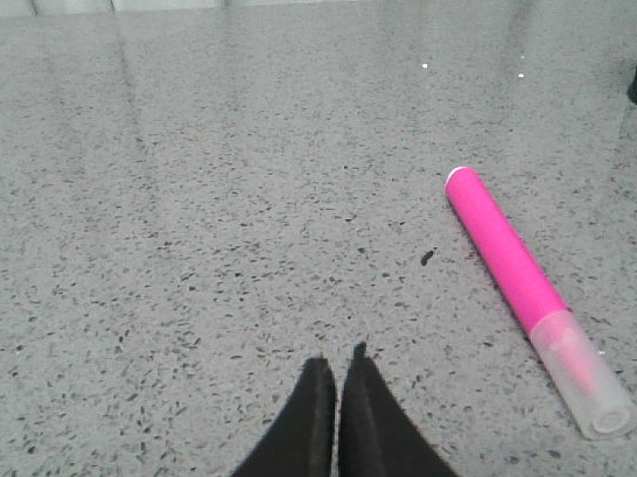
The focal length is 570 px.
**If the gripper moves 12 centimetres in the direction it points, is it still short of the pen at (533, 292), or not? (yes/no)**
no

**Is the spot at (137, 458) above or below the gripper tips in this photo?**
below

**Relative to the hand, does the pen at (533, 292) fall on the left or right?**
right

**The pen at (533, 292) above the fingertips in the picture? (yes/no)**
yes

